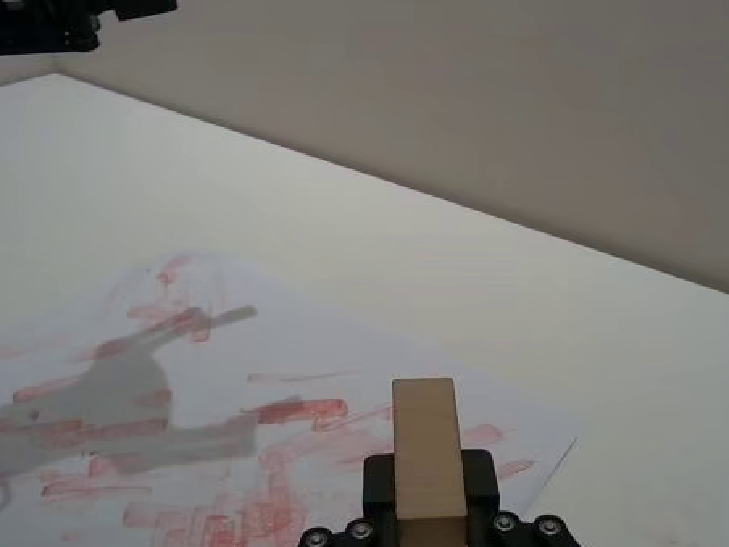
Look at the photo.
the spot at (662, 28)-to-spot at (374, 133) depth gap	158 millimetres
the spot at (197, 221) depth (from camera)	455 millimetres
the spot at (699, 344) depth value	319 millimetres
